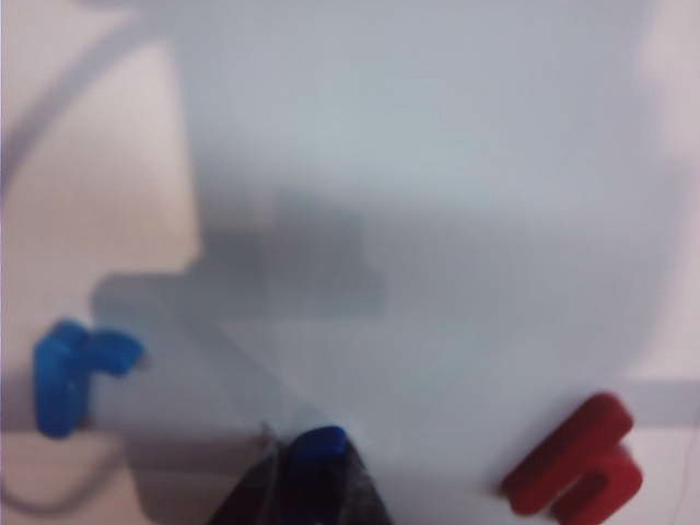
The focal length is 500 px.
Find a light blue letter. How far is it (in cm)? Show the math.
Pixel: (71, 366)
Opposite edges: (34, 411), (109, 329)
Apparent size = √((109 - 34)² + (411 - 329)²) = 111 px
Actual size ≈ 2.0 cm
Depth = focal length · actual size / apparent size = 500 · 2.0 / 111 = 9.0 cm
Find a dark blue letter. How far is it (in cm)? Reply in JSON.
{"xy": [318, 443], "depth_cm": 9.4}
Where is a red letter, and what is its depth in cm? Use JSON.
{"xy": [574, 465], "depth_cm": 9.6}
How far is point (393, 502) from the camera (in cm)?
10.4
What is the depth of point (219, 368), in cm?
8.9
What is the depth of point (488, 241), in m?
0.080
